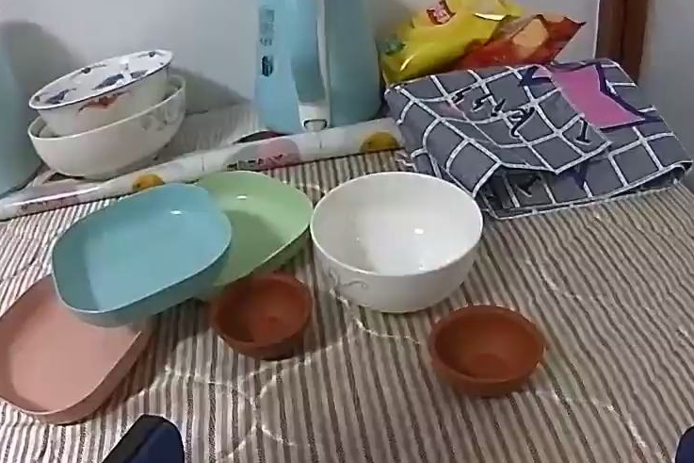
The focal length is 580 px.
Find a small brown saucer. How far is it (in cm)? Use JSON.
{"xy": [484, 352], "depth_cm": 37.8}
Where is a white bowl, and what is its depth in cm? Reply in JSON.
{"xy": [395, 237], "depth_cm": 45.5}
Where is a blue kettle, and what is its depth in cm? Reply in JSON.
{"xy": [316, 49], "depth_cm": 51.3}
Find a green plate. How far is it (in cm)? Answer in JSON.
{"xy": [269, 211], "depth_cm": 50.3}
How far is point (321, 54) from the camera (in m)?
0.526
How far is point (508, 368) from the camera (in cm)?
36.9
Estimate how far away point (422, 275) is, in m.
0.368
